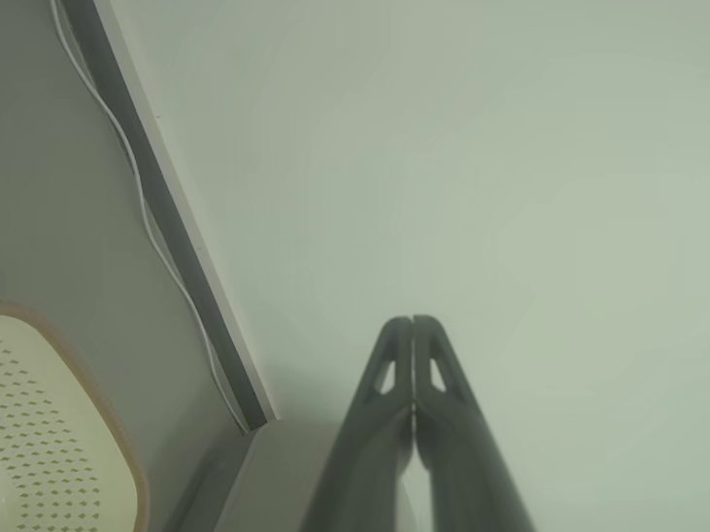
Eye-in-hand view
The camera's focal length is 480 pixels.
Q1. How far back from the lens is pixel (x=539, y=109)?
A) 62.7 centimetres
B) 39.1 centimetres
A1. A) 62.7 centimetres

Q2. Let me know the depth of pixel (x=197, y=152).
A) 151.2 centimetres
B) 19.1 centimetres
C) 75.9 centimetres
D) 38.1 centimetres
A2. C) 75.9 centimetres

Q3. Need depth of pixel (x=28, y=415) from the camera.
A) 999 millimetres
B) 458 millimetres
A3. B) 458 millimetres

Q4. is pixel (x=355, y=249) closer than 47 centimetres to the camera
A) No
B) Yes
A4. A) No

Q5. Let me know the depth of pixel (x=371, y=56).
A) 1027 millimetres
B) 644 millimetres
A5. B) 644 millimetres

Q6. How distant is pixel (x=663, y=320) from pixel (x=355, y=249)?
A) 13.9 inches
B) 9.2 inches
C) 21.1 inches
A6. C) 21.1 inches

